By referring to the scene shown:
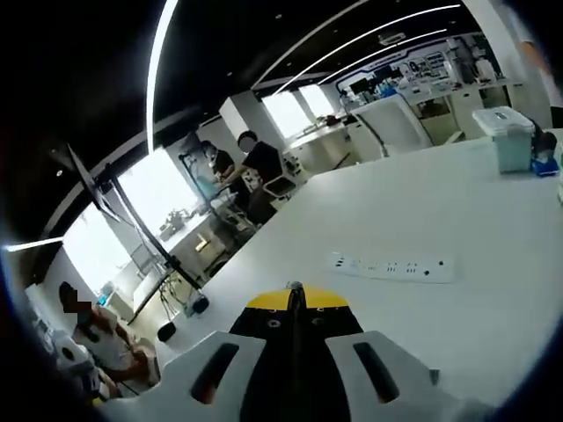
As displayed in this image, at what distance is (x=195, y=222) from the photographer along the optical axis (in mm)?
2228

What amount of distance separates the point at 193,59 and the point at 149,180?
2.911 m

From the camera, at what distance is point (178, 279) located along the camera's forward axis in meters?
2.827

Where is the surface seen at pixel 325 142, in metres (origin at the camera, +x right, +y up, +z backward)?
(0.626, 1.131, -3.243)

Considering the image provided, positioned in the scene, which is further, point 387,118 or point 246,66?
point 246,66

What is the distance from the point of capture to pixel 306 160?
10.827 ft

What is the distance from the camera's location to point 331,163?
3.373 metres

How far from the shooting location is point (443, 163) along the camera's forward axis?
0.464m

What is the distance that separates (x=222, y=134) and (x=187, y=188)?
168.3 centimetres

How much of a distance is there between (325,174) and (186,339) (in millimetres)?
996

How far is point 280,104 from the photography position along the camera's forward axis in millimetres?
5032

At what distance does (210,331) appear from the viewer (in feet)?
1.278

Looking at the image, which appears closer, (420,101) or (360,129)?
(420,101)

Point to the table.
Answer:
(457, 220)

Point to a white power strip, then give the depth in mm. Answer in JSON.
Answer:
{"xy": [391, 266], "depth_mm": 313}

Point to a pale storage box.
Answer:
(515, 136)

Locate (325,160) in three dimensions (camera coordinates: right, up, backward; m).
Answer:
(0.623, 0.804, -3.288)

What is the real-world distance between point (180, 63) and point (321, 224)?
3.001m

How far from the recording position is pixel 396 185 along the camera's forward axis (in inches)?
21.04

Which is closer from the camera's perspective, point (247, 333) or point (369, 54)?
point (247, 333)
